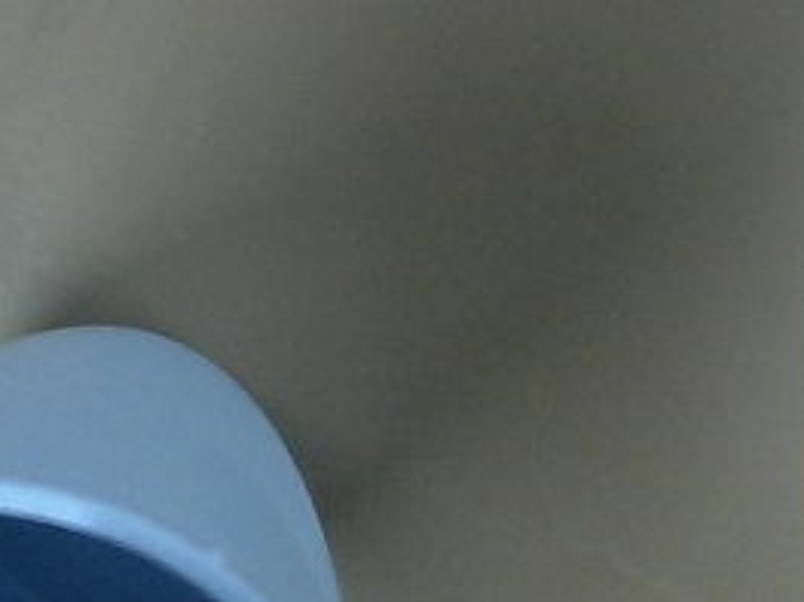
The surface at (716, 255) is 0.000 metres above the table.
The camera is 0.218 metres above the table.
